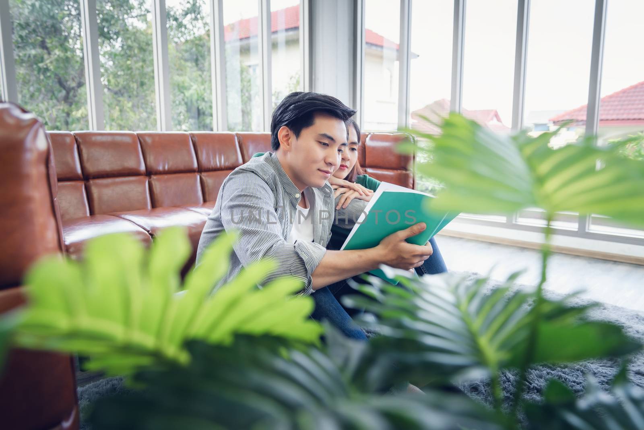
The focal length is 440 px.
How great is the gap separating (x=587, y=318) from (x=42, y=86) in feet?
12.3

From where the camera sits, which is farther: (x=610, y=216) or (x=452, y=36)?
(x=452, y=36)

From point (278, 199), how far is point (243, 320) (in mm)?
1050

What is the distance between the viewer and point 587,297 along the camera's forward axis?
2463mm

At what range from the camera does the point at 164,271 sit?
12.3 inches

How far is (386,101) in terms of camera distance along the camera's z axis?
494 cm

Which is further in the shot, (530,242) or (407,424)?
(530,242)

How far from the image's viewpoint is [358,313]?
1.60m

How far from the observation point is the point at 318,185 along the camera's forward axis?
1502 mm

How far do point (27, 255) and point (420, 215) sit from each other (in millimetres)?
911

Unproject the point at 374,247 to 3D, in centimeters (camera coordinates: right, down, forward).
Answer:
(16, 10, 132)

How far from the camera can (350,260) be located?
125cm

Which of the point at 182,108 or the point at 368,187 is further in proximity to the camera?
the point at 182,108

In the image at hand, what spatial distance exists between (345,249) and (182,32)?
137 inches

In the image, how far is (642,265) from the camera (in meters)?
3.15

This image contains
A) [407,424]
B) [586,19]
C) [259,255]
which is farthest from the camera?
[586,19]

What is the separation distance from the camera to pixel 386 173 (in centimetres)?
333

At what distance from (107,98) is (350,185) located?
2.56m

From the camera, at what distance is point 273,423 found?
0.26 m

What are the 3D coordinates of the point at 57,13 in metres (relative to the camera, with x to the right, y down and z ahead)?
(-1.95, -1.49, 3.26)

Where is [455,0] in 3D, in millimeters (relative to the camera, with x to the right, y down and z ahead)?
(1265, -2042, 4195)

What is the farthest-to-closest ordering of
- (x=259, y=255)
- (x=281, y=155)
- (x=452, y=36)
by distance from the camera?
(x=452, y=36) → (x=281, y=155) → (x=259, y=255)

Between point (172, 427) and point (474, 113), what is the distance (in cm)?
436
